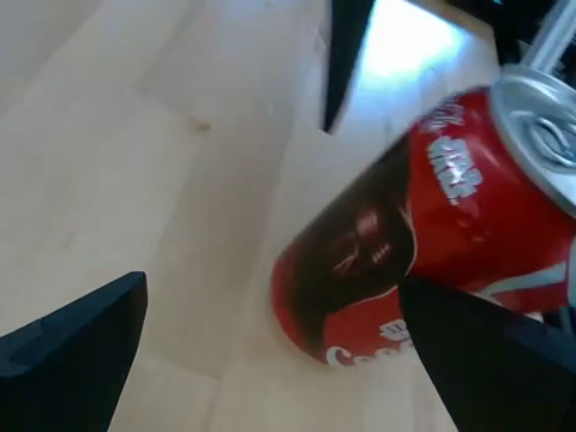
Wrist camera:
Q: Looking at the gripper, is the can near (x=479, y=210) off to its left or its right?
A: right
